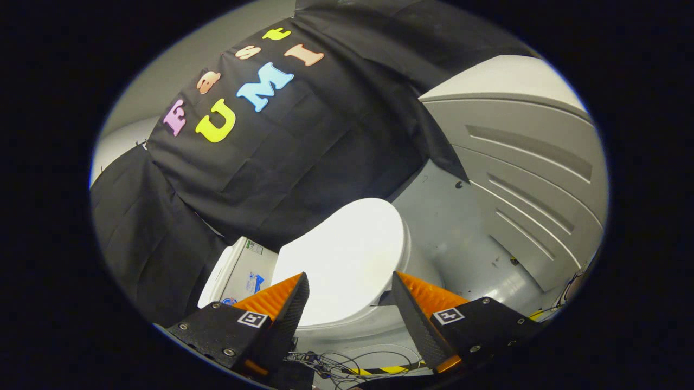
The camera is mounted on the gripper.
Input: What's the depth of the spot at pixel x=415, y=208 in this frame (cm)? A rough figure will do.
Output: ~85 centimetres.
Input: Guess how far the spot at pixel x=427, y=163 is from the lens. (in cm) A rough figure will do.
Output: ~100 centimetres.
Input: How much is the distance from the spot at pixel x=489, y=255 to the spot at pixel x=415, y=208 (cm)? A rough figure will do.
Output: ~48 centimetres.
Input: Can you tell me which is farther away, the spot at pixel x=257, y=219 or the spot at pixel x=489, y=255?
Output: The spot at pixel x=257, y=219.
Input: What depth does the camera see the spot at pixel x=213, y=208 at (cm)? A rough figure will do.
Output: ~92 centimetres.
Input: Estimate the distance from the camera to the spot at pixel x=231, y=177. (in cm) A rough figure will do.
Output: ~91 centimetres.
